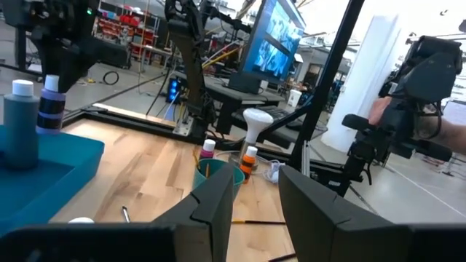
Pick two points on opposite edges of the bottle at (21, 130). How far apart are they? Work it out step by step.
Actual span: about 16.8 cm
Opposite edges: (21, 80), (21, 169)
Span in pixels = 169 - 80 = 89 px
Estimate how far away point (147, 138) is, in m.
0.723
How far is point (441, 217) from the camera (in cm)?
266.4
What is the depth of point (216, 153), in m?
0.788
